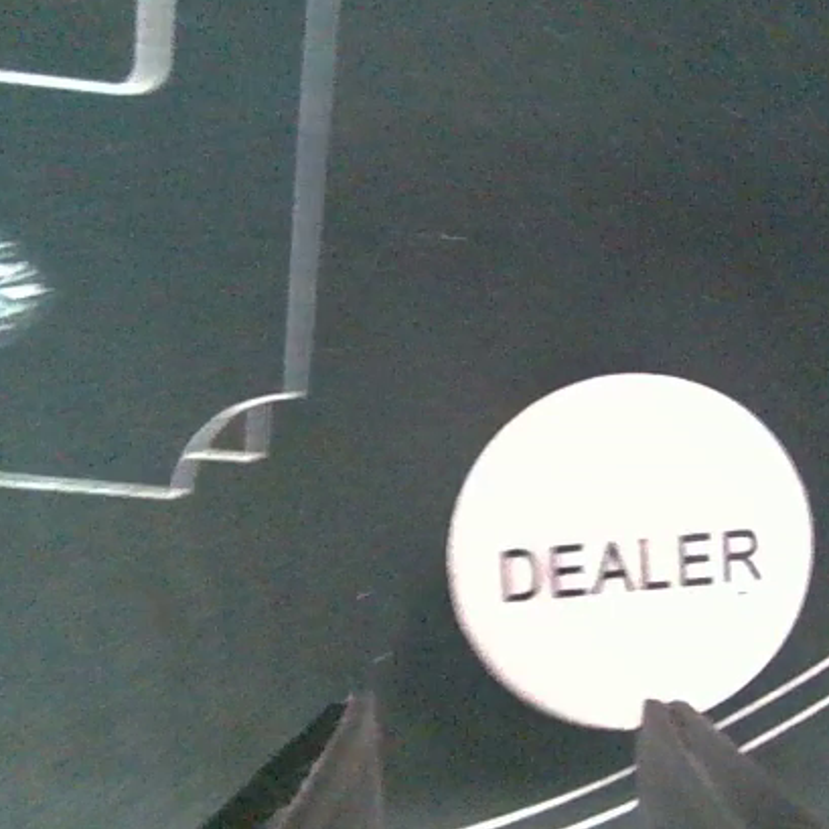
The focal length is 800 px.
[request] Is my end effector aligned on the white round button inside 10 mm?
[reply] No
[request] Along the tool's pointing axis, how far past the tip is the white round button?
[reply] Only counting the approach direction, the white round button is forward of the fingertip plane by 20 mm.
